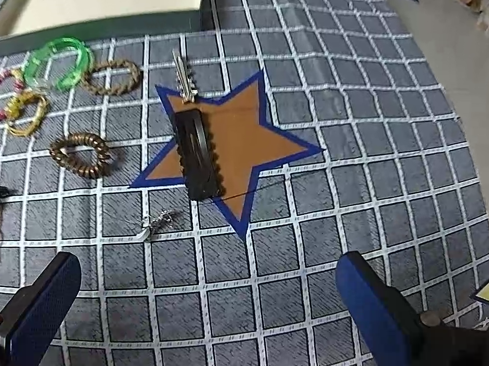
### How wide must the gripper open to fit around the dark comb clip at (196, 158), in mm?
My estimate is 27mm.

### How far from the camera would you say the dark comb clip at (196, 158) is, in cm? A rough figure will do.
Around 25cm.

